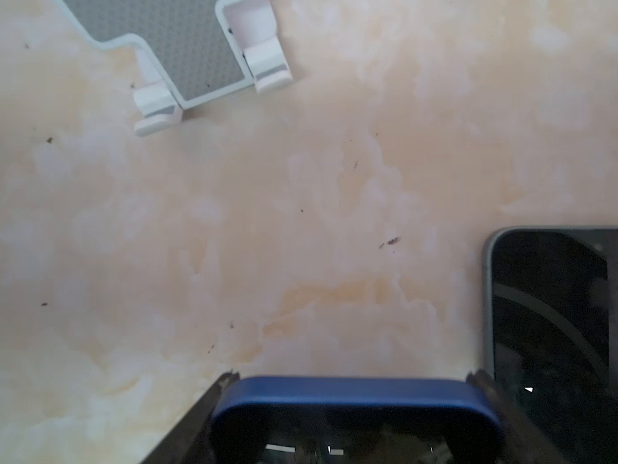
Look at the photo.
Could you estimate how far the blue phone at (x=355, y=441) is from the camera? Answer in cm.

It's 7.5 cm away.

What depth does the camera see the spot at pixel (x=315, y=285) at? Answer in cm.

The depth is 13.5 cm.

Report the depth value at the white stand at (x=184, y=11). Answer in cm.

Around 11.3 cm.

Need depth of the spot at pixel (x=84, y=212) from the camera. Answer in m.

Approximately 0.157 m.

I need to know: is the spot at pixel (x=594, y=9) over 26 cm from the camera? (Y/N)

N

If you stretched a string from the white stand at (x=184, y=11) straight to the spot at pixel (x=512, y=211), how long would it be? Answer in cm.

Roughly 15.0 cm in a straight line.

